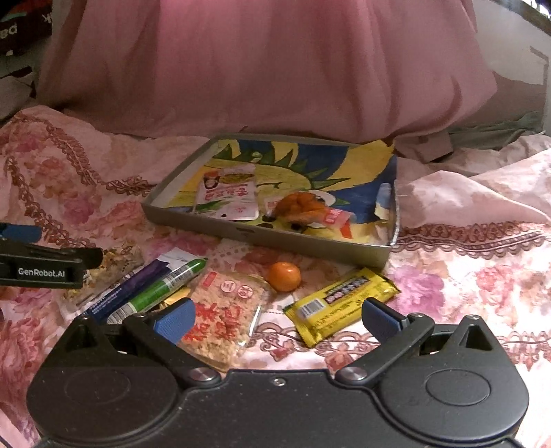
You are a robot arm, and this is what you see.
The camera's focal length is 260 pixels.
how far between the spot at pixel (353,199) and the green tube-shaped snack seen at (162,289)
(A) 29 centimeters
(B) 48 centimeters
Answer:
A
how far between the small round orange fruit seen at (284,276) and the black label seen at (347,289)
(A) 7 centimeters
(B) 3 centimeters
Answer:
A
how far between the pink flowery bed cover seen at (465,276) and the spot at pixel (428,268)
(A) 3 centimeters
(B) 5 centimeters
Answer:
B
